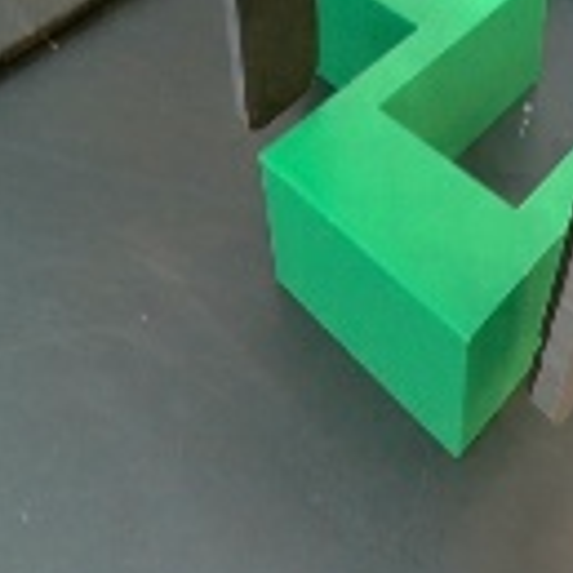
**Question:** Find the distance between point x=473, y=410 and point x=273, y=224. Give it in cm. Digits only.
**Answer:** 5.9

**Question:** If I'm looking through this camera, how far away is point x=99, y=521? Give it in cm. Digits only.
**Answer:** 14.9

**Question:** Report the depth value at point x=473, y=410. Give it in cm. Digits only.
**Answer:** 14.0

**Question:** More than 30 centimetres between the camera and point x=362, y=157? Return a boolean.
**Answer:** false

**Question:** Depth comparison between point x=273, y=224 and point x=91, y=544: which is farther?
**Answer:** point x=273, y=224

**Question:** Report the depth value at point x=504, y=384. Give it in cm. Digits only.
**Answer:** 14.7

